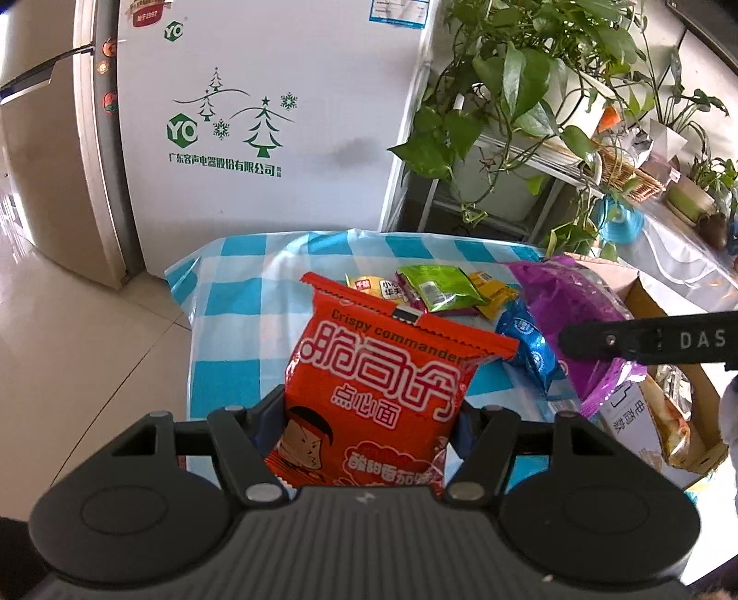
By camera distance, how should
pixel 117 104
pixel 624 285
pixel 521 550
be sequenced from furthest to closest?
pixel 117 104 > pixel 624 285 > pixel 521 550

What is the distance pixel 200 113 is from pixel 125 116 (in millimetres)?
194

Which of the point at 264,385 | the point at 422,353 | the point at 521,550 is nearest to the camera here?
the point at 521,550

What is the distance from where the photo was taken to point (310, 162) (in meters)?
0.424

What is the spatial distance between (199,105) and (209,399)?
41.7 cm

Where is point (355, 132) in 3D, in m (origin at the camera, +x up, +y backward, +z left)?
(0.219, -0.384, 0.012)

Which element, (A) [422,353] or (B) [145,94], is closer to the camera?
(A) [422,353]

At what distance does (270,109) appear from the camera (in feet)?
1.259

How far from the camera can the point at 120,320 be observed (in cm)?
60.4

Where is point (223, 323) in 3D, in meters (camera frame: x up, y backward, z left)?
(-0.012, -0.297, 0.129)

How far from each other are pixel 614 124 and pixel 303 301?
60.7 centimetres

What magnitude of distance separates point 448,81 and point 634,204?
39.1cm

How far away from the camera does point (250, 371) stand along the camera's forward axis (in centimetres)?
26.2

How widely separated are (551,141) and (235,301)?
0.453 m

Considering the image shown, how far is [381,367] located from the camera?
11.8 cm

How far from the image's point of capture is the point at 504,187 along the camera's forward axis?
2.115 ft

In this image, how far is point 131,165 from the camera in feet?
1.626

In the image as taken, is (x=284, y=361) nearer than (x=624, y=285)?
Yes

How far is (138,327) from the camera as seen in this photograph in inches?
23.79

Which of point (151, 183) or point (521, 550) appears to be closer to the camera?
point (521, 550)

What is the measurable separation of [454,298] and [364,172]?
205 mm

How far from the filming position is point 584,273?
0.176 metres

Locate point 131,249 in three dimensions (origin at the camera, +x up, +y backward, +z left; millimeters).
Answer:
(138, -645, 534)
